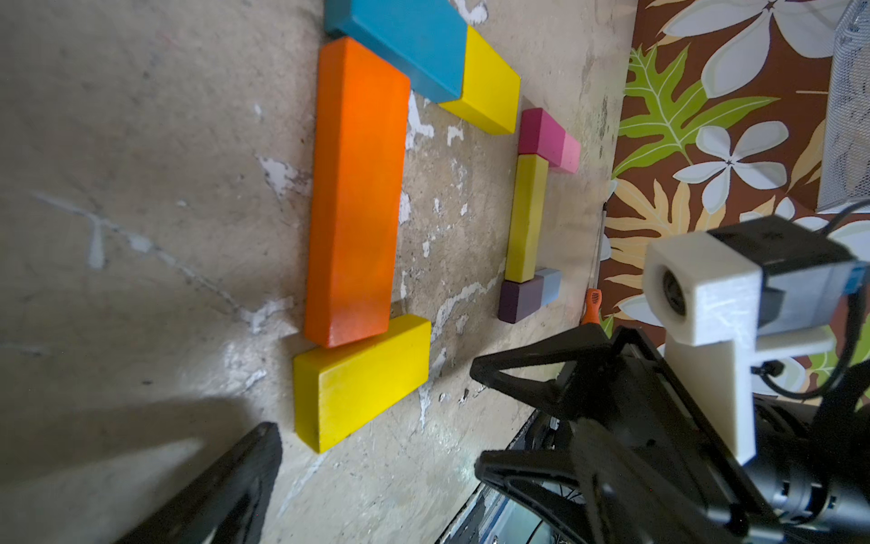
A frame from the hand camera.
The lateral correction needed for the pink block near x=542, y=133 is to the right.
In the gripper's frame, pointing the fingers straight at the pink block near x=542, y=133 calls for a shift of 79mm to the right and 70mm up.
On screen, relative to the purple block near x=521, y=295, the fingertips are lower.
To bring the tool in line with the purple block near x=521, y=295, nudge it right.
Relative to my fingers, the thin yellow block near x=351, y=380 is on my left.
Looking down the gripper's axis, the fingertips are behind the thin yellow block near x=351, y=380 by 18mm.
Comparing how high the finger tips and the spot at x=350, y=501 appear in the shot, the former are higher.
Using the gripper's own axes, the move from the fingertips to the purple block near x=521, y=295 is 69mm to the right, 37mm down and 140mm forward.
